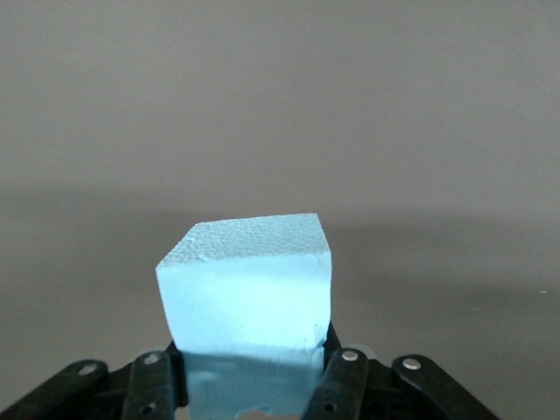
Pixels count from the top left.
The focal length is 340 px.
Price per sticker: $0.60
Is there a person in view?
No, there isn't.
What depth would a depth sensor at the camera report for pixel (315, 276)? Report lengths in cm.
Relative to the camera, pixel (315, 276) sits at a depth of 11.5 centimetres.
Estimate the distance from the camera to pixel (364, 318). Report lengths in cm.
The z-distance from the camera to pixel (364, 318) is 32.2 centimetres.
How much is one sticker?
$0.60
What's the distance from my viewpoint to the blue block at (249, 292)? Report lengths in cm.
The distance between the camera and the blue block at (249, 292) comes out to 11.7 centimetres.
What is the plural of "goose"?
Geese
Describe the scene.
A pale blue block with a textured top is held between the dark fingers of a gripper at the bottom of the view. Behind it is a plain grey surface with a darker, shadowy band across it.
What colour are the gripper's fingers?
Black
